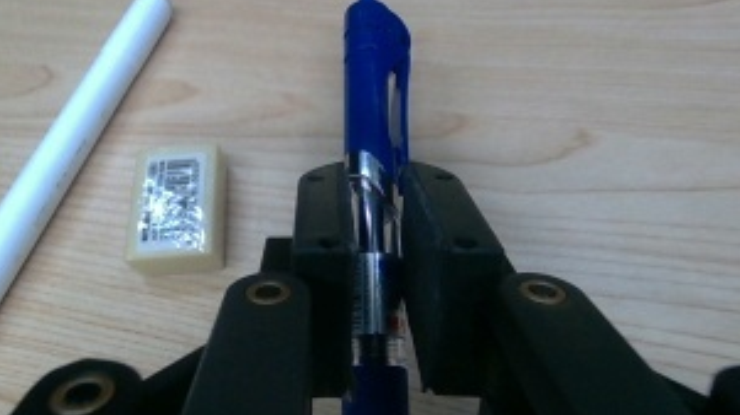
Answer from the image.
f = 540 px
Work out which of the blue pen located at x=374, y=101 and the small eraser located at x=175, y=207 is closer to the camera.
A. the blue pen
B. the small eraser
A
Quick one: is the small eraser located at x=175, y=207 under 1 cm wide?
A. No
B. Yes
A
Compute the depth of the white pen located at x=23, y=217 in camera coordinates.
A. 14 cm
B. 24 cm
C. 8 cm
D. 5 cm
A
